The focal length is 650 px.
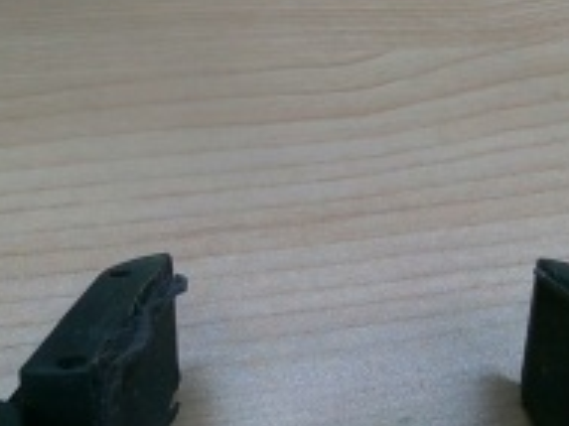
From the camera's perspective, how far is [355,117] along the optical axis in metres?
0.149

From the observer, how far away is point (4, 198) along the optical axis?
0.133 metres

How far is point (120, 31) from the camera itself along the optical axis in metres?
0.170

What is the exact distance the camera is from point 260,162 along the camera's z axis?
0.459ft

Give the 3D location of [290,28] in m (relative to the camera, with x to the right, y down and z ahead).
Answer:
(0.002, -0.047, 0.171)

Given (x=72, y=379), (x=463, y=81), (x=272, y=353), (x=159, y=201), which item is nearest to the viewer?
(x=72, y=379)

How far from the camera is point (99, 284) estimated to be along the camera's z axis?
8.4cm

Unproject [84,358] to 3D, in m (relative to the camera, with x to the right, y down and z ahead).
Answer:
(-0.021, 0.015, 0.066)

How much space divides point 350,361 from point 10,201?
0.251 ft

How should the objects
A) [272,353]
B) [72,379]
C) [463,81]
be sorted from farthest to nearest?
[463,81], [272,353], [72,379]

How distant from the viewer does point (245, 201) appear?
0.133 meters

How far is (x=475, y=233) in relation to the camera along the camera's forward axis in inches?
5.00

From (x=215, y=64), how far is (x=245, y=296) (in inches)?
2.68

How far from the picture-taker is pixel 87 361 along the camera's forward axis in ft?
0.216

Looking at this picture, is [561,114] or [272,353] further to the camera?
[561,114]

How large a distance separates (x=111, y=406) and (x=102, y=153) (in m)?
0.084

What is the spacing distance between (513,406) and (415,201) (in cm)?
4.6

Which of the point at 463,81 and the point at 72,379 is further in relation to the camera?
the point at 463,81

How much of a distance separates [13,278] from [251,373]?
0.161 feet

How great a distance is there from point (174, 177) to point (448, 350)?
0.066 metres

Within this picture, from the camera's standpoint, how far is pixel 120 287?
8.4 centimetres

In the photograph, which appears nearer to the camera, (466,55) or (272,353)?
(272,353)

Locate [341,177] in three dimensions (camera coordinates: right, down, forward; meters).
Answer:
(0.012, -0.007, 0.137)
